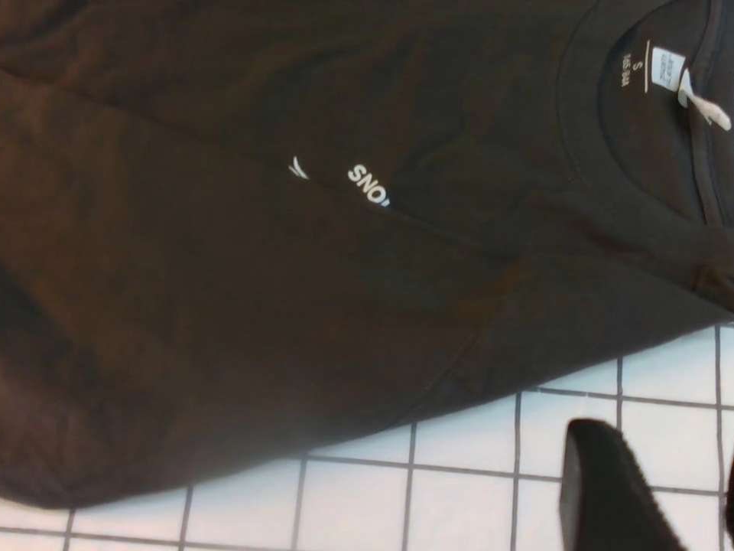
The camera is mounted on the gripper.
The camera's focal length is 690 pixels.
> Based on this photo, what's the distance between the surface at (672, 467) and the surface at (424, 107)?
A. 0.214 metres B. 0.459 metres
A. 0.214 metres
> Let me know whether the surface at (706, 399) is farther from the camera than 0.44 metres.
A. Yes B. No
B. No
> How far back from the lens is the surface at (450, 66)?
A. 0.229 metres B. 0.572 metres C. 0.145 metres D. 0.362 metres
D. 0.362 metres
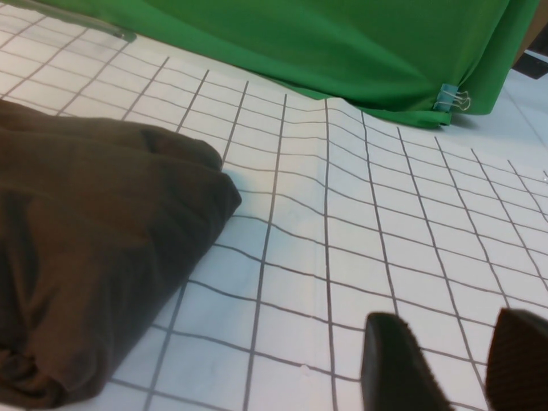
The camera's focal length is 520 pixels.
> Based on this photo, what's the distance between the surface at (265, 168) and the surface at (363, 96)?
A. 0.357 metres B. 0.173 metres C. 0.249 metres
C. 0.249 metres
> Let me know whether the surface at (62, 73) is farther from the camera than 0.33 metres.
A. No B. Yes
B. Yes
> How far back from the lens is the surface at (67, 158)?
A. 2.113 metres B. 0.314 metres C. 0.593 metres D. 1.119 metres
B. 0.314 metres
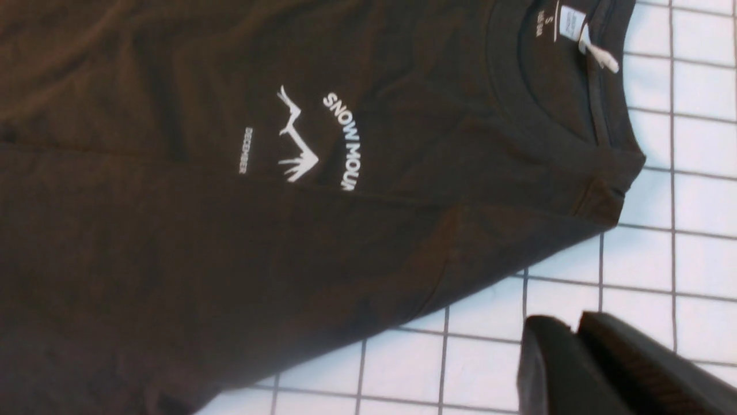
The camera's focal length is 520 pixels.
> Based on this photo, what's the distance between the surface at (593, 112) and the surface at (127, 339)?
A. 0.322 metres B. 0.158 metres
A. 0.322 metres
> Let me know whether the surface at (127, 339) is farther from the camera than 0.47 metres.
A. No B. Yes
A. No
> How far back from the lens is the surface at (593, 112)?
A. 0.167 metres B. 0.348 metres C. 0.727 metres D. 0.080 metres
B. 0.348 metres
